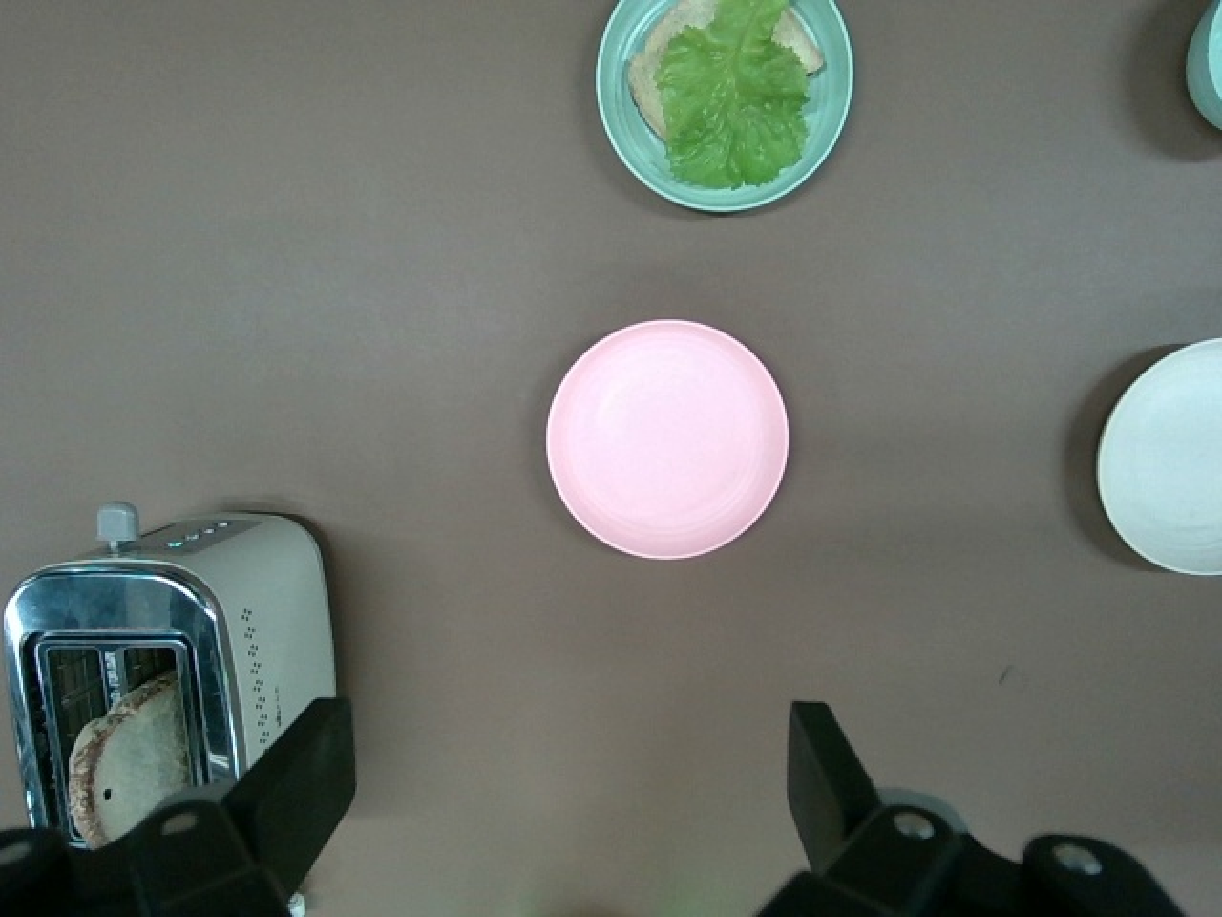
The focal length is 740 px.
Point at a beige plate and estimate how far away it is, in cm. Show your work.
Location: (1169, 457)
Edge pixels: (1158, 362), (1158, 566)
Size in pixels = 566 - 362 = 204 px
True size ≈ 16.9 cm
Depth = focal length · true size / size in pixels = 740 · 16.9 / 204 = 61.3 cm
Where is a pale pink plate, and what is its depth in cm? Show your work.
Location: (667, 436)
Edge pixels: (547, 439), (789, 439)
Size in pixels = 789 - 547 = 242 px
True size ≈ 20.0 cm
Depth = focal length · true size / size in pixels = 740 · 20.0 / 242 = 61.2 cm
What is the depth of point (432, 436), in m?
0.64
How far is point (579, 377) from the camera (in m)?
0.61
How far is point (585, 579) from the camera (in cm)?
65.2
